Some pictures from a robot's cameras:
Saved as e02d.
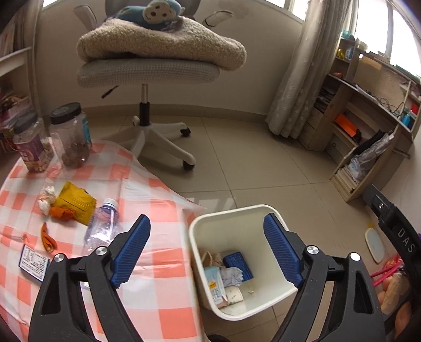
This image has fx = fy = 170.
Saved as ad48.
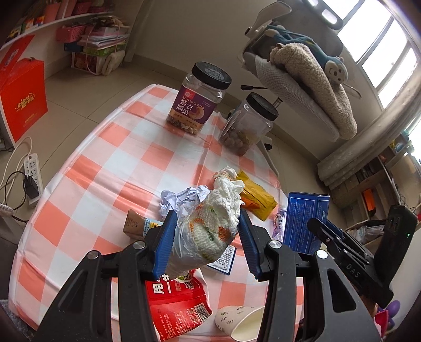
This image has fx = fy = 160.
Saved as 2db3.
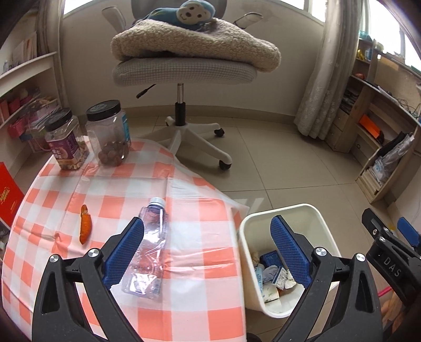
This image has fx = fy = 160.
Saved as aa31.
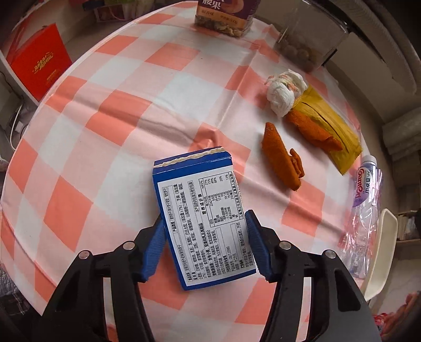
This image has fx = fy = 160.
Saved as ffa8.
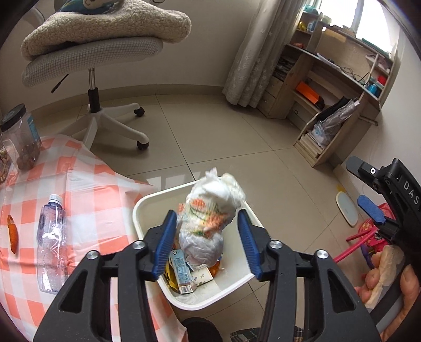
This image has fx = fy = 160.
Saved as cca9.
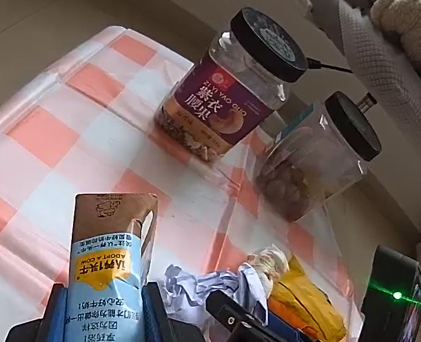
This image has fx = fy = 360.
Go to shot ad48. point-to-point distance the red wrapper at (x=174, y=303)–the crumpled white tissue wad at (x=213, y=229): 0.154 meters
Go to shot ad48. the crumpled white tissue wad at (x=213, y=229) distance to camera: 0.100 meters
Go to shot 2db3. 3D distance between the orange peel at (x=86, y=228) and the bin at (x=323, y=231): 0.524 meters
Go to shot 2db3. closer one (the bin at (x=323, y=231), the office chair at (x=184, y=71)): the bin
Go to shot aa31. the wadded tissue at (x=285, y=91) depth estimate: 0.147 meters
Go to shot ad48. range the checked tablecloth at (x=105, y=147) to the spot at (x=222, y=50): 1.064 meters
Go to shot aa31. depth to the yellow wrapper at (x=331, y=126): 0.162 meters
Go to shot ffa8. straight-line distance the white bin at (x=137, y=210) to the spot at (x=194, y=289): 0.256 meters
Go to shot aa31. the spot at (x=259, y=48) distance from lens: 0.202 meters
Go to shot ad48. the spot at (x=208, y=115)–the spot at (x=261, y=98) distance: 0.157 meters
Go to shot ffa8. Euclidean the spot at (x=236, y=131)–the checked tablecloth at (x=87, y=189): 0.934 meters
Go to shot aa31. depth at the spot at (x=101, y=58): 0.155 meters
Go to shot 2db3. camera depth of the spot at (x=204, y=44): 0.337 meters
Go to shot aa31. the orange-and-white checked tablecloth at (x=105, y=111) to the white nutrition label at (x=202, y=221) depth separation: 0.034 meters
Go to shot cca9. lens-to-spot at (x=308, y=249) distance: 0.483 meters
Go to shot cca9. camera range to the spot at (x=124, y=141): 0.378 meters
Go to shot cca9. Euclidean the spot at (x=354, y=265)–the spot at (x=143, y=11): 1.120 meters
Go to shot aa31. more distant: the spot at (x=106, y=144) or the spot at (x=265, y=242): the spot at (x=106, y=144)
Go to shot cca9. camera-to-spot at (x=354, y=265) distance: 1.120 meters
